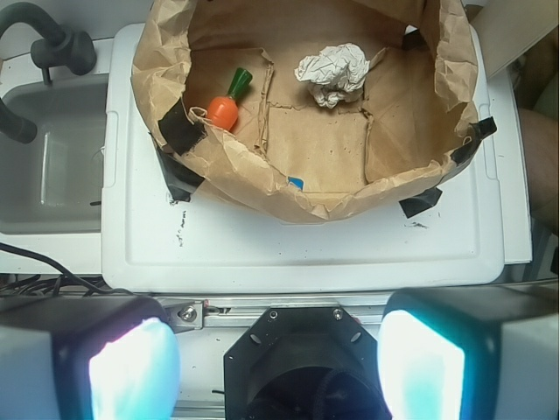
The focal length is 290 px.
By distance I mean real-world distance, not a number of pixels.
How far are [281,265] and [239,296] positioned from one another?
0.171 feet

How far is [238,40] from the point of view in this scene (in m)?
0.30

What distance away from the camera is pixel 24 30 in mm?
308

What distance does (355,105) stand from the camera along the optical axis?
0.971 ft

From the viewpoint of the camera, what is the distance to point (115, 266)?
0.961ft

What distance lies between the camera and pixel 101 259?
29.5 centimetres

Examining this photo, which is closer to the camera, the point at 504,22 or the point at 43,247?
the point at 504,22

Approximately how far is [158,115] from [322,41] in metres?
0.21

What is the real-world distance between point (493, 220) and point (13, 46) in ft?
1.98

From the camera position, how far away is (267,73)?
0.970ft

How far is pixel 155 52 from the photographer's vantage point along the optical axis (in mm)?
198

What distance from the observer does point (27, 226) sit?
31.3cm

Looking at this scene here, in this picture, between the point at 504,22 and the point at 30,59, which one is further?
the point at 30,59

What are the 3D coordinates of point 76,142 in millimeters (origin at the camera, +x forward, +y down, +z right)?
(324, -84, -221)

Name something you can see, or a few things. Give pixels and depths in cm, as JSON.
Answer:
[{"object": "counter", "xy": [305, 255], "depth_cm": 28.8}]

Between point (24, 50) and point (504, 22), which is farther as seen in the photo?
point (24, 50)

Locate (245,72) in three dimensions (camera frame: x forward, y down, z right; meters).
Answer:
(0.274, -0.137, -0.020)

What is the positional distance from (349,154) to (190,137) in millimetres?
174
